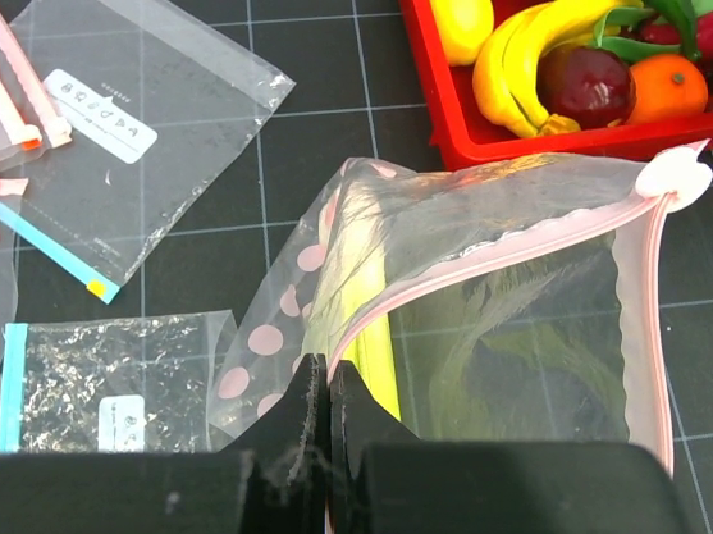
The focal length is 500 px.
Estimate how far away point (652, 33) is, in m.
0.432
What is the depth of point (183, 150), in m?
0.443
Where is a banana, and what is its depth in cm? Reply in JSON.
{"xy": [494, 96], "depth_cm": 40.9}
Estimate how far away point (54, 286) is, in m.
0.406
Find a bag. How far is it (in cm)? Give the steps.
Pixel: (122, 384)
Endpoints: (3, 381), (211, 381)
Size in the image = 211 − 3 = 208 px
Physical size ≈ 16.0 cm
Distance from the camera = focal length × physical size ÷ size in the image = 500 × 16.0 ÷ 208 = 38.5 cm
